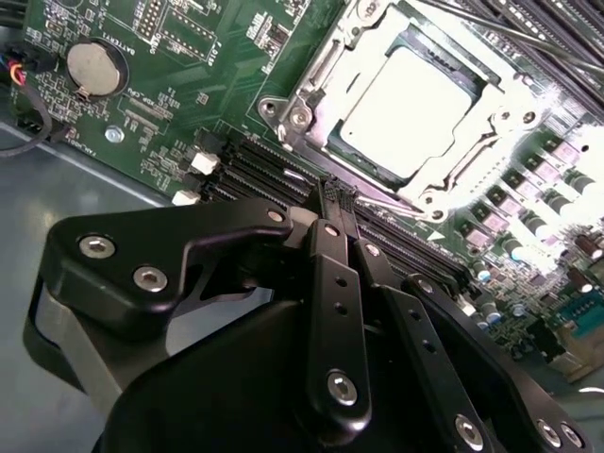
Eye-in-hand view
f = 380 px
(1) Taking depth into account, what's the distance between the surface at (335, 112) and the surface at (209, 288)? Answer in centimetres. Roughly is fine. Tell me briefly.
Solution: Somewhere around 9 centimeters.
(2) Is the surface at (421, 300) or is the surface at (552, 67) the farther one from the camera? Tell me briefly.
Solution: Looks like the surface at (552, 67).
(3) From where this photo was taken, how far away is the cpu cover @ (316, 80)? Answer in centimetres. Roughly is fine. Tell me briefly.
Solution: Roughly 14 centimeters from the viewpoint.
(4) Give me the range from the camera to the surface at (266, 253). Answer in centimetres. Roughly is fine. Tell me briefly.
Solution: Estimated at 11 centimeters.
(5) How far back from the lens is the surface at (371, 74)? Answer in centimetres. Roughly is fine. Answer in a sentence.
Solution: It's about 14 centimeters away.
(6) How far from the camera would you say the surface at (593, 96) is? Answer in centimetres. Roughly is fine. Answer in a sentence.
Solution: It's about 15 centimeters away.
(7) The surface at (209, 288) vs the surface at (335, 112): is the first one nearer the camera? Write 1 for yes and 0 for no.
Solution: 1
